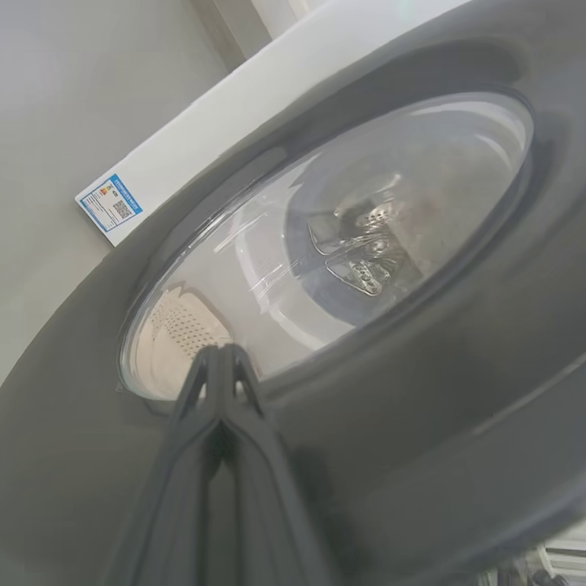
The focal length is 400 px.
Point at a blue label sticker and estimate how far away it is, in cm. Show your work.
Position in the image: (111, 206)
Edges: (97, 187), (123, 222)
Apparent size = √((123 - 97)² + (222 - 187)²) = 44 px
True size ≈ 6.6 cm
Distance = focal length × true size / apparent size = 400 × 6.6 / 44 = 60.0 cm
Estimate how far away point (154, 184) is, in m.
0.563
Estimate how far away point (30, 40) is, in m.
0.733
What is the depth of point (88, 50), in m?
0.829
